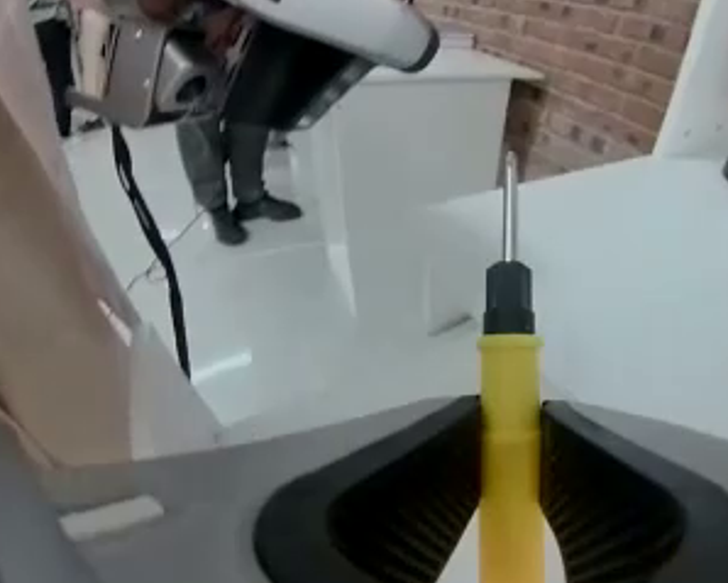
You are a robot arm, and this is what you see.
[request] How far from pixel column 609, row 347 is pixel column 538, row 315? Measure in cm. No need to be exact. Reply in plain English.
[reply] The distance separating pixel column 538, row 315 and pixel column 609, row 347 is roughly 5 centimeters.
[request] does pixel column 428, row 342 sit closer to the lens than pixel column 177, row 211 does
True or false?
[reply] True
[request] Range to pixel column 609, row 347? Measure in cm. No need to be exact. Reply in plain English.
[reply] Pixel column 609, row 347 is at a depth of 17 centimeters.
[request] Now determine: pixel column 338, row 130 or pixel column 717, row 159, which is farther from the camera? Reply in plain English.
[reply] Of pixel column 338, row 130 and pixel column 717, row 159, the more remote from the camera is pixel column 338, row 130.
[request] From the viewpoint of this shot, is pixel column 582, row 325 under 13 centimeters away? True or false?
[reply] False
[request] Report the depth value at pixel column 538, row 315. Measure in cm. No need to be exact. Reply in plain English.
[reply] Pixel column 538, row 315 appears at a camera distance of 20 centimeters.
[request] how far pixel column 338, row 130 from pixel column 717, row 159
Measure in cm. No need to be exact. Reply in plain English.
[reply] distance from pixel column 338, row 130 to pixel column 717, row 159 is roughly 73 centimeters
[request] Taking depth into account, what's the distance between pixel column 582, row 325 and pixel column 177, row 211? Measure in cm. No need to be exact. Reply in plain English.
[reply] The distance of pixel column 582, row 325 from pixel column 177, row 211 is about 190 centimeters.
